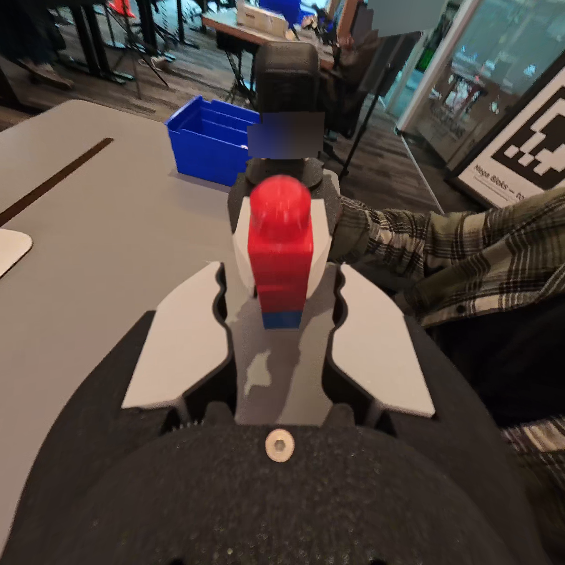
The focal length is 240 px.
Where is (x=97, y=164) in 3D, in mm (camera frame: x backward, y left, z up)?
(-500, 390, 249)

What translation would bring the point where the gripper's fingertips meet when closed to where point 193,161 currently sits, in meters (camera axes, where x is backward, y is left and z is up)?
(-0.373, 0.193, 0.255)

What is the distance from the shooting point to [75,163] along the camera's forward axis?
48.7 centimetres

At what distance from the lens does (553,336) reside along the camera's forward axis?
0.247 m

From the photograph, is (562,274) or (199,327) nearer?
(199,327)

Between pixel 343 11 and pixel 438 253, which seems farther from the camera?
pixel 343 11

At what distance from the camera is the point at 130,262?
1.232 ft

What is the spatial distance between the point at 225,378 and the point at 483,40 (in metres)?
4.709

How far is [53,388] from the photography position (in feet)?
0.847

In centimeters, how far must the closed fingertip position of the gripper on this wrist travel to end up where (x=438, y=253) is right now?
39.6

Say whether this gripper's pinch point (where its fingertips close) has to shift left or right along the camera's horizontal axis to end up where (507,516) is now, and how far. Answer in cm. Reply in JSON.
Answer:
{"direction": "right", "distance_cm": 4.3}

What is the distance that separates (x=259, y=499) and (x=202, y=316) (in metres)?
0.058

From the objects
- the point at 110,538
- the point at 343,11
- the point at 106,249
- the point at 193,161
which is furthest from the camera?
the point at 343,11

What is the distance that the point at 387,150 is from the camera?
3.182 meters

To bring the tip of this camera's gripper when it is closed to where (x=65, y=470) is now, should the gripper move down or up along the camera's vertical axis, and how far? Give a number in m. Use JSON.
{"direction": "down", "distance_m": 0.048}

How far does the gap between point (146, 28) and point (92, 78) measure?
1274 millimetres

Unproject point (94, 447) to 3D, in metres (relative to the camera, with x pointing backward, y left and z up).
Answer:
(-0.052, 0.041, -0.036)

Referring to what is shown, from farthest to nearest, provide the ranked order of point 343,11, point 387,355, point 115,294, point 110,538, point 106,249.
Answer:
1. point 343,11
2. point 106,249
3. point 115,294
4. point 387,355
5. point 110,538

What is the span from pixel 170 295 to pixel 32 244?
0.422 metres

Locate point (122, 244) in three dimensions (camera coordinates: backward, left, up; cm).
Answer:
(-39.3, 26.4, 6.3)

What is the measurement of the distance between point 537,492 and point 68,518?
35.9 cm

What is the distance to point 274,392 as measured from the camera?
308 mm

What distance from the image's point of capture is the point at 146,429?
5.5 cm

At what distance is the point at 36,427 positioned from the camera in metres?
0.236

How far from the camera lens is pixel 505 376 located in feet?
0.890

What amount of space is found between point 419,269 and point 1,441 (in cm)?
59.4

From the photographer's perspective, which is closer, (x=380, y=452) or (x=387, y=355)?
(x=380, y=452)
